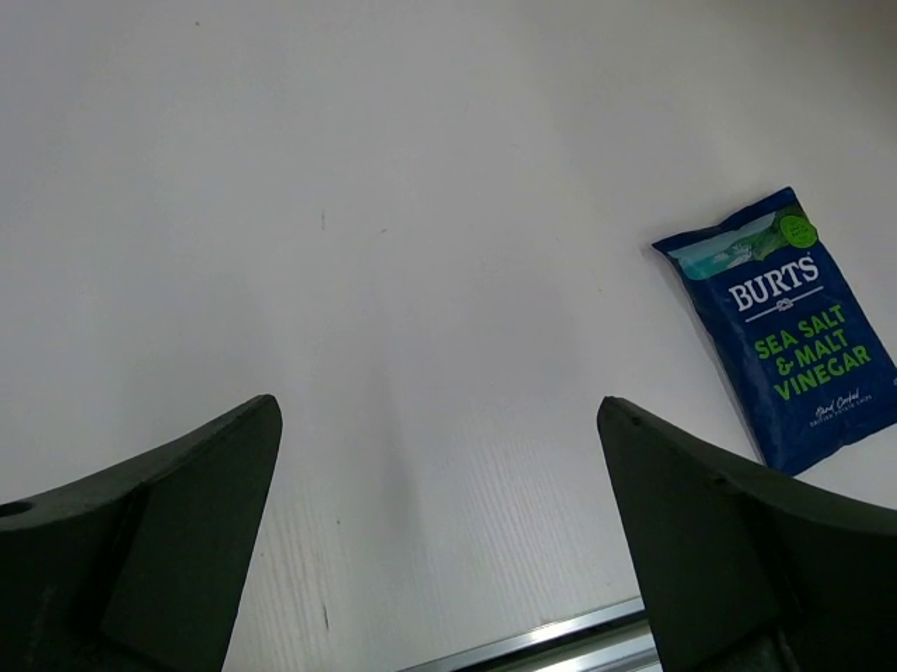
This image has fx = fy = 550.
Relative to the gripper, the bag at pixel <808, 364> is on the right.
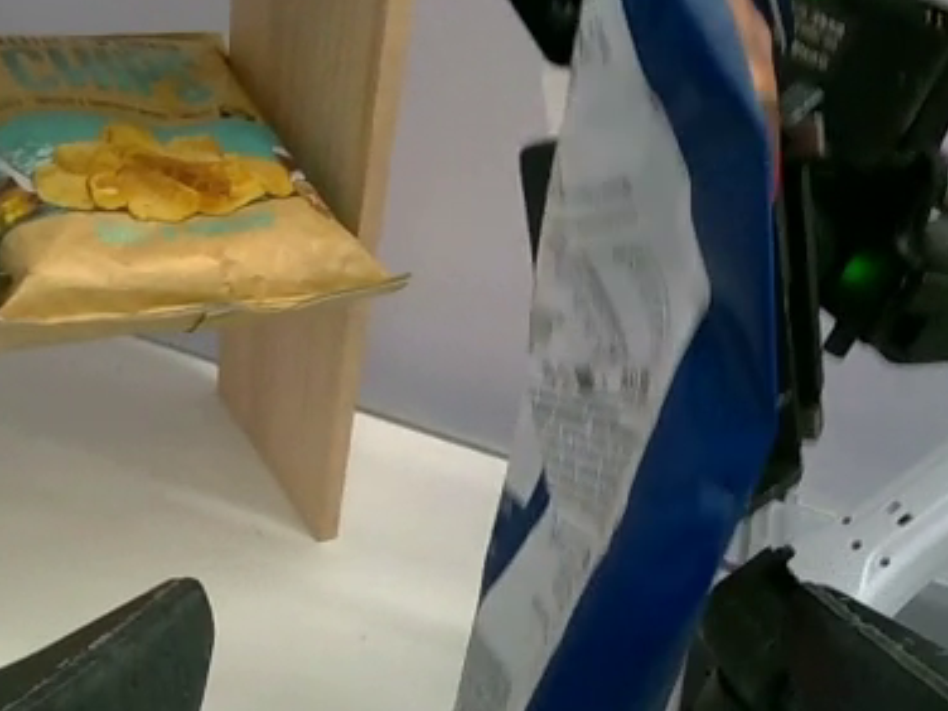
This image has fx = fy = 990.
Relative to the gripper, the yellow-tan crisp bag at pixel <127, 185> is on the left.
